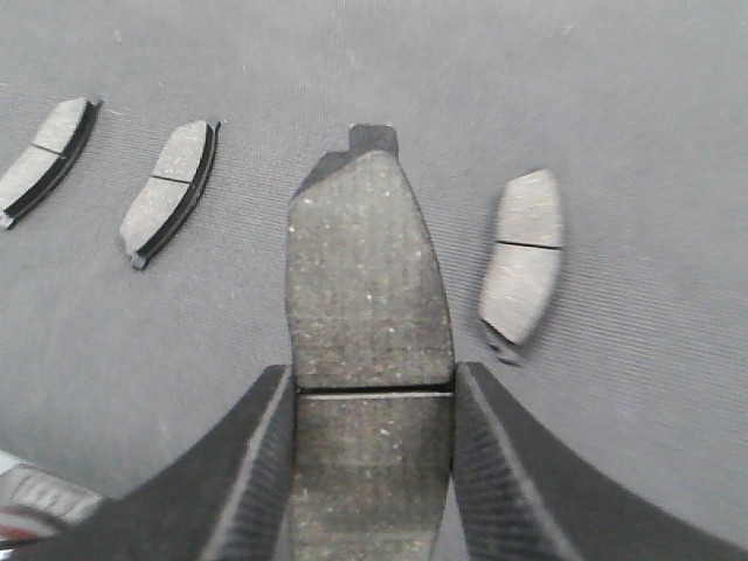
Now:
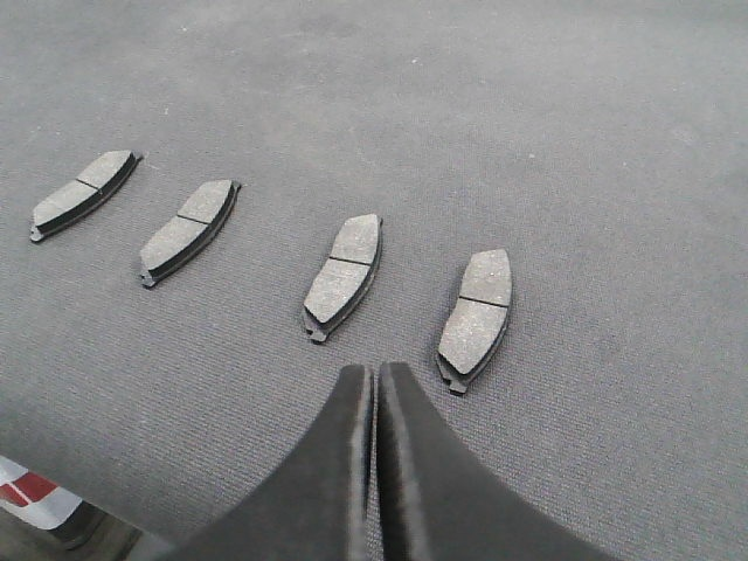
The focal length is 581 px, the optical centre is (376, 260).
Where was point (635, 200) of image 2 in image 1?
[707, 72]
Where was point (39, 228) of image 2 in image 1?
[6, 212]
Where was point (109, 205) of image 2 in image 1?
[76, 169]
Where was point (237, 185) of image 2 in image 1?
[215, 124]
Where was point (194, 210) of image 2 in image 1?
[170, 167]
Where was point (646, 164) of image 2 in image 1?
[718, 17]
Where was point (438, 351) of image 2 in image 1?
[480, 314]
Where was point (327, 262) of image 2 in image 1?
hidden
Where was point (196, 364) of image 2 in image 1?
[208, 356]
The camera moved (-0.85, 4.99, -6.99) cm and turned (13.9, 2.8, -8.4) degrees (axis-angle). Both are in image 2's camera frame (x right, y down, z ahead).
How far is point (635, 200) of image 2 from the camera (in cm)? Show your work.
Match in image 1: (707, 72)
Lens distortion: small
Corrected for the turn = (707, 72) rotated by (-13.9, -2.8, 8.4) degrees = (672, 266)
Disparity in y = 266 - 200 = 66 px
Pixels from centre = 266 - 260 = 6 px
Depth = (focal length * move down - pixels from centre * move ahead) / disparity = (581 * 4.99 - 6 * (-6.99)) / 66 = (2899.19 - (-41.94)) / 66 = 2941.13 / 66 = 44.6 cm
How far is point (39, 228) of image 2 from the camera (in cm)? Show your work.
Match in image 1: (6, 212)
Lens distortion: small
Corrected for the turn = (6, 212) rotated by (-13.9, -2.8, 8.4) degrees = (-33, 296)
Disparity in x = -33 - 39 = -72 px
Pixels from centre = -33 - 376 = -409 px
Depth = (focal length * move right - pixels from centre * move ahead) / disparity = (581 * (-0.85) - (-409) * (-6.99)) / (-72) = (-493.85 - 2858.91) / (-72) = -3352.76 / (-72) = 46.6 cm
